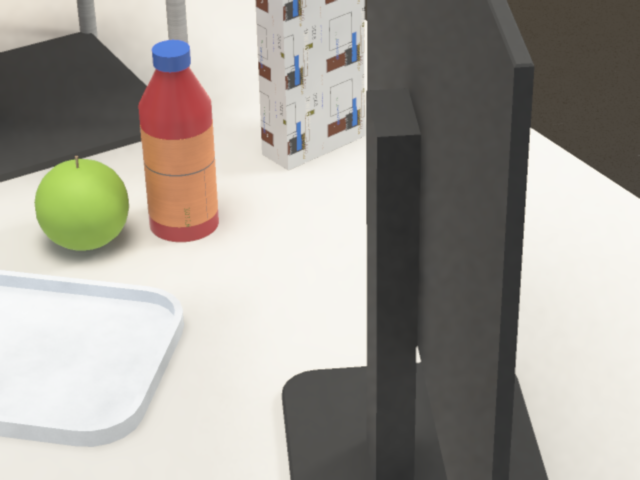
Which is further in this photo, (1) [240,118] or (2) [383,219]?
(1) [240,118]

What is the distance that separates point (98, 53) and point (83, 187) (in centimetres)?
34.8

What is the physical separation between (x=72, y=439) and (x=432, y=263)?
337 mm

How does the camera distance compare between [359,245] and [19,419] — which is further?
[359,245]

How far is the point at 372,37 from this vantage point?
116.2cm

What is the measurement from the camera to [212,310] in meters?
1.256

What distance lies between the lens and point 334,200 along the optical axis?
1.385 metres

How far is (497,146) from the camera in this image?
26.91 inches

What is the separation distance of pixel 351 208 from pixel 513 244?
695 mm

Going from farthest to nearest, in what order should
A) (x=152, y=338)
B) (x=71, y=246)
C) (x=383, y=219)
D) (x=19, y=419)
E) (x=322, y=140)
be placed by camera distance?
(x=322, y=140)
(x=71, y=246)
(x=152, y=338)
(x=19, y=419)
(x=383, y=219)

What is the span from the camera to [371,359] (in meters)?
1.037

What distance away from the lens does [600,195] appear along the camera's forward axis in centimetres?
138.4

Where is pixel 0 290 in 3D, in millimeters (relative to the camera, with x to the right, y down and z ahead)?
(-251, 40, 1278)

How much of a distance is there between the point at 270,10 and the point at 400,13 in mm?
379

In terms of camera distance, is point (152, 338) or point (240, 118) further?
point (240, 118)

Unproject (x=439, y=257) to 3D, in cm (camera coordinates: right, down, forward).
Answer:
(6.5, 1.0, 88.4)

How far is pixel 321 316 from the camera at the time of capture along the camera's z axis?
1.247 m

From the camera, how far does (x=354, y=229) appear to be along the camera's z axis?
1.347m

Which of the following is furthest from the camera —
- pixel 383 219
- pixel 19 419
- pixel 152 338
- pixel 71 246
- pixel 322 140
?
pixel 322 140

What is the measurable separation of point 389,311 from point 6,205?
0.513m

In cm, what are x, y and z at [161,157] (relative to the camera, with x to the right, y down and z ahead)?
(-12.6, -6.6, 129.3)

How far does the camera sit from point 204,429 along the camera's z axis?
1139 millimetres

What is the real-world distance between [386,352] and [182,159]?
353 millimetres
